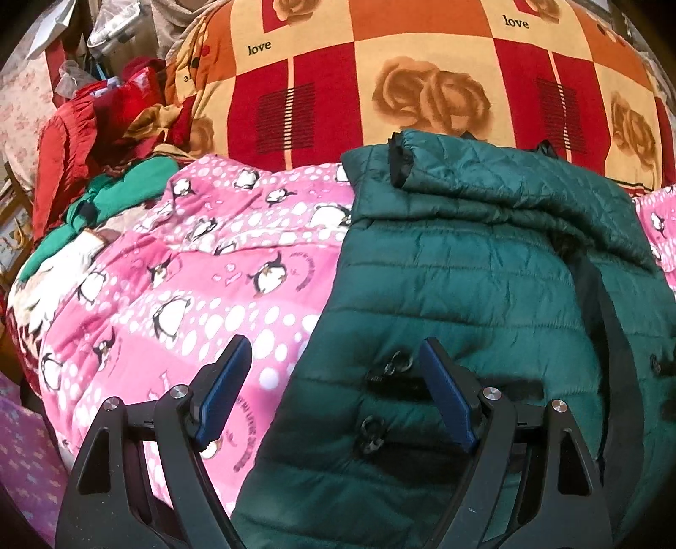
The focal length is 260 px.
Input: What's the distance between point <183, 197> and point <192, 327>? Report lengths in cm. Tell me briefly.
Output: Somewhere around 24.7 cm.
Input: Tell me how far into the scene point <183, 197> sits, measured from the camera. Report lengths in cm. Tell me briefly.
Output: About 34.9 cm from the camera.
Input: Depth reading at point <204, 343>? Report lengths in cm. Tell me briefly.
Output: 19.8 cm, roughly.
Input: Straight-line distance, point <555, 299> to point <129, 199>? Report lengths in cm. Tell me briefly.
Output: Around 56.3 cm, point to point.
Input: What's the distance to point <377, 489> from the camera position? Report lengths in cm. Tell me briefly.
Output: Looks like 9.5 cm.
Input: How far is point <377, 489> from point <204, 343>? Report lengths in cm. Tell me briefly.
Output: About 17.4 cm.
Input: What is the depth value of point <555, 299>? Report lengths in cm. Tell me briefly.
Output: Somewhere near 14.8 cm.
